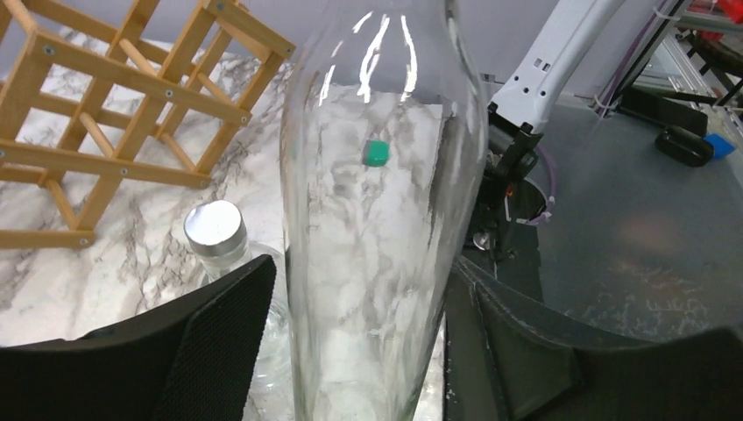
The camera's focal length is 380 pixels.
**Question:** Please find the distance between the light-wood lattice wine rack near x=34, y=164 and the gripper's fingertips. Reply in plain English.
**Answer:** Around 38cm, I'd say.

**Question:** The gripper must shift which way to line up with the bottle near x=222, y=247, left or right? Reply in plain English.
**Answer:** Left, judging by the image.

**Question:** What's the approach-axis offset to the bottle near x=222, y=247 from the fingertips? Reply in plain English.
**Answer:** 5cm or so.

